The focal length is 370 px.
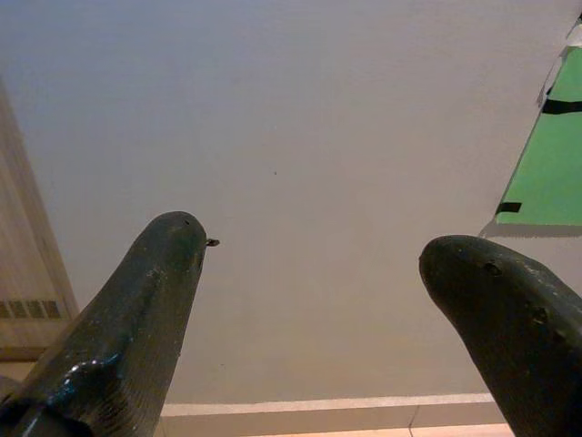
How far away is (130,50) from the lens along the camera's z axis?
1.312 feet

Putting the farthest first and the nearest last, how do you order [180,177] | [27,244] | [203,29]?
1. [27,244]
2. [180,177]
3. [203,29]

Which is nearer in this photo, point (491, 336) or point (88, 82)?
point (491, 336)

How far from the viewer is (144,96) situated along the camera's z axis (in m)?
0.429

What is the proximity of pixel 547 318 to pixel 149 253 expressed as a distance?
75mm

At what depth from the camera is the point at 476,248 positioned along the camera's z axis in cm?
8.3

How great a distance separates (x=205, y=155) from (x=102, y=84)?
0.139m

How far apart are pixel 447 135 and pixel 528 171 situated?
139 millimetres

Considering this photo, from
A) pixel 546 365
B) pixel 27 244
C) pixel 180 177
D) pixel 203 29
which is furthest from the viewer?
pixel 27 244

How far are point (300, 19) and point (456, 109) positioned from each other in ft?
0.732

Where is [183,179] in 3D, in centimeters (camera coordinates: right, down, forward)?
(-14.3, -4.6, 48.8)

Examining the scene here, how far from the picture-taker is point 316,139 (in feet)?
1.552

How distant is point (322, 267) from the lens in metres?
0.580

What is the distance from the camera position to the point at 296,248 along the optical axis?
0.559 metres

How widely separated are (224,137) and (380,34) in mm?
218

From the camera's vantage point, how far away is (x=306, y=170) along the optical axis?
495 mm

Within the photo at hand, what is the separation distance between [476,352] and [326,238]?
1.537 feet

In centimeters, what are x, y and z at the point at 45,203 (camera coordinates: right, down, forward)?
(-33.3, -1.5, 49.8)

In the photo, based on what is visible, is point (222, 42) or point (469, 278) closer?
point (469, 278)

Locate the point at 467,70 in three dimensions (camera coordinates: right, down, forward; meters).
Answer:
(0.211, -0.172, 0.439)

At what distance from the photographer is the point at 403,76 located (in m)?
0.439

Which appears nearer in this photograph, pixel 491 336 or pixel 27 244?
pixel 491 336

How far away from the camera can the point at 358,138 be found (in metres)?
0.476
